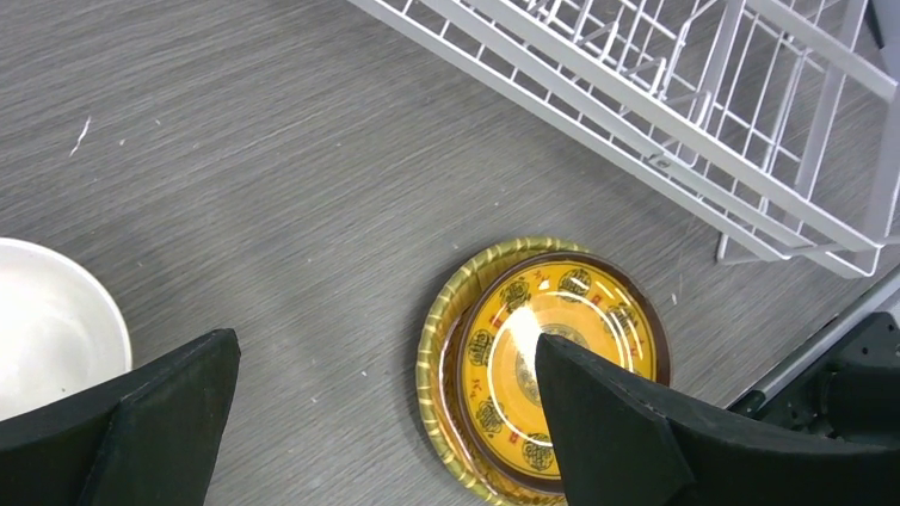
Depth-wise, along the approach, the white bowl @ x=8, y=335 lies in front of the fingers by 6 cm.
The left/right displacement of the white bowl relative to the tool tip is 19 cm to the left.
